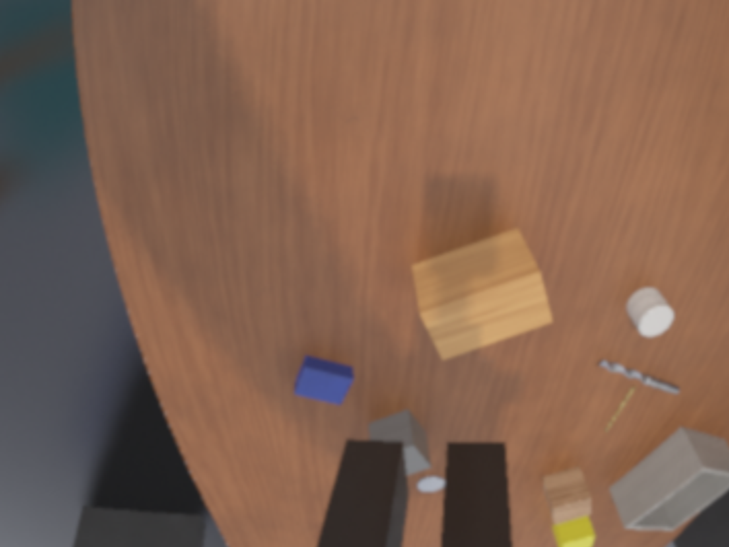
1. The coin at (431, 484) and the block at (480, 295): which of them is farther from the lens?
The coin
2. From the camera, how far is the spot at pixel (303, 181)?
251 mm
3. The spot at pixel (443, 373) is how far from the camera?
331 mm
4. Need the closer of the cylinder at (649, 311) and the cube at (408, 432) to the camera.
The cylinder
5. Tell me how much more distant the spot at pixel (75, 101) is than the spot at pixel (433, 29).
678 mm
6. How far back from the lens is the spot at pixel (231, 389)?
334 mm
